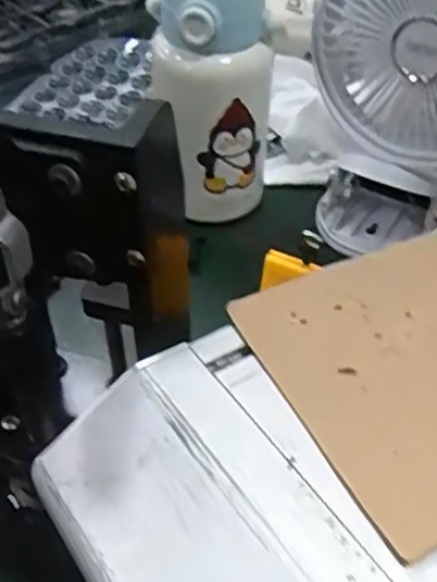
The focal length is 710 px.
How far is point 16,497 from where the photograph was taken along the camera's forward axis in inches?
13.88

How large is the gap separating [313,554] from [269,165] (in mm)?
463

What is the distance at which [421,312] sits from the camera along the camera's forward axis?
0.896ft

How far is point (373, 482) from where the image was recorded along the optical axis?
0.222 m

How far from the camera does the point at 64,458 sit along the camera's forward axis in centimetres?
25.6

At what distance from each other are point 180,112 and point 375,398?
0.297 m

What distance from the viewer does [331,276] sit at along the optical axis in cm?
28.9

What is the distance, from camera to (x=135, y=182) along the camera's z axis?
0.273 meters

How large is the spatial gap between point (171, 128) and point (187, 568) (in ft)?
0.570

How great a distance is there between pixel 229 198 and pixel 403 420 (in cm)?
34.7

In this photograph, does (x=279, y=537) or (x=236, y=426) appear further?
(x=236, y=426)

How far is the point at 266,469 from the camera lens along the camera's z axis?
22.7 centimetres

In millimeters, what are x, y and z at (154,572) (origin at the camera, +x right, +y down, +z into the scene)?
(-21, 91, 222)

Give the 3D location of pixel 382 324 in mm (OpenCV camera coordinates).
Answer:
(62, 13, 270)

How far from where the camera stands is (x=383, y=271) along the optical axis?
0.950 feet

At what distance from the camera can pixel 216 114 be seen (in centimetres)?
50.3

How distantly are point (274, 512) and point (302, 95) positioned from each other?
20.89 inches

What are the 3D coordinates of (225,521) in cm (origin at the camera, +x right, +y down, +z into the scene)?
(0.2, 7.3, 21.9)

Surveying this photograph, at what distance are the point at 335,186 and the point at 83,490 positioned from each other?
391 mm
